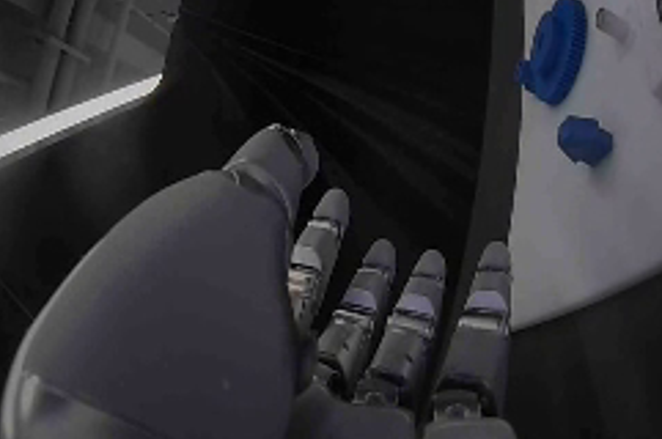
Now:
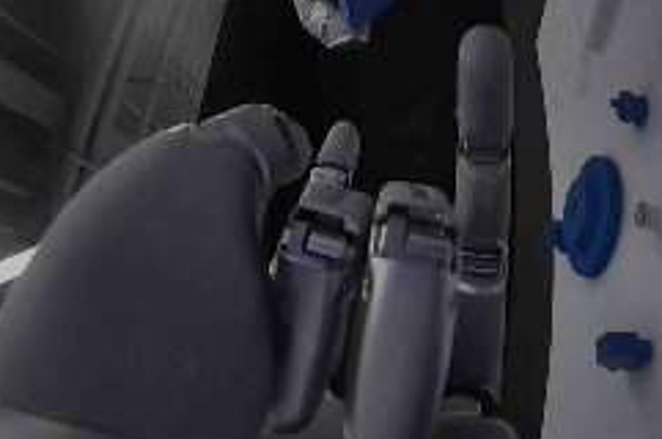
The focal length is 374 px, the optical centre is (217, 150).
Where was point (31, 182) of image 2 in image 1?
[11, 68]
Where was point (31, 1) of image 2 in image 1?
out of view
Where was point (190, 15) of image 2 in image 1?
out of view
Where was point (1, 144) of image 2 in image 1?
out of view
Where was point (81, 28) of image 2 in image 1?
out of view
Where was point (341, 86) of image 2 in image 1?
out of view
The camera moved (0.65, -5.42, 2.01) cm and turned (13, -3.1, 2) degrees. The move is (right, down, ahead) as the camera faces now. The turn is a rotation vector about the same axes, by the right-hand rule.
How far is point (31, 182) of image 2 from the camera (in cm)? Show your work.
In image 1: (11, 68)
Lens distortion: too large to triangulate
Depth ≈ 265.6 cm
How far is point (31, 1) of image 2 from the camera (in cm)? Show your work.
In image 1: out of view, so can't triangulate
Depth ≈ 233.6 cm
